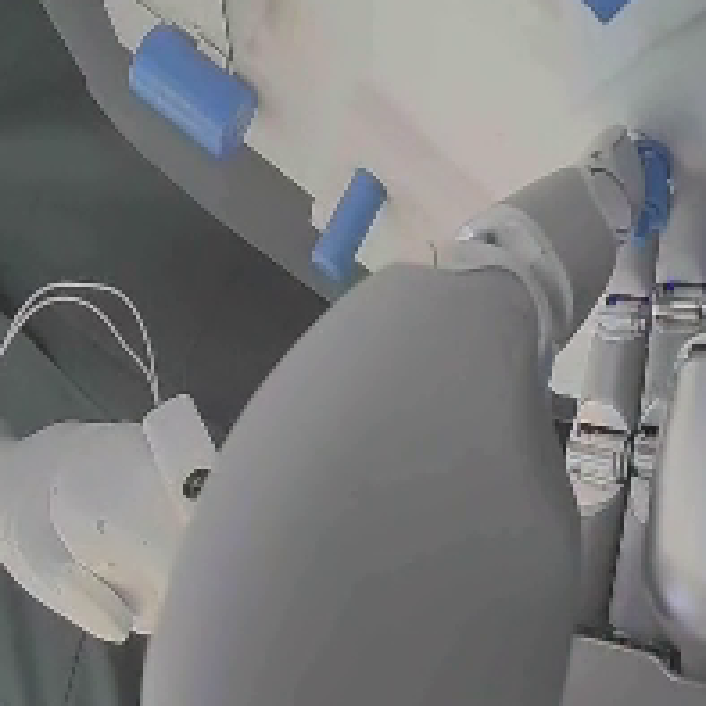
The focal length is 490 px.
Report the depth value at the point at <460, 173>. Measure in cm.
Its depth is about 17.7cm.
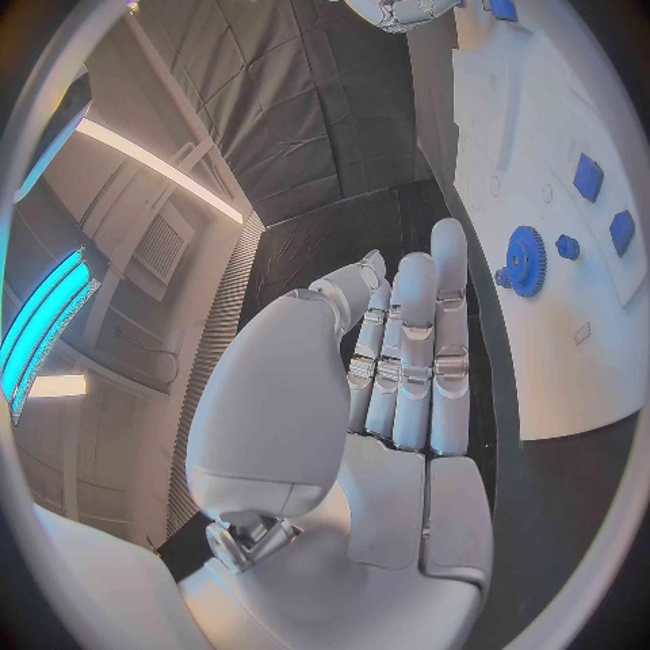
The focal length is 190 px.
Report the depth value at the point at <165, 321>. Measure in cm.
Its depth is about 141.5cm.
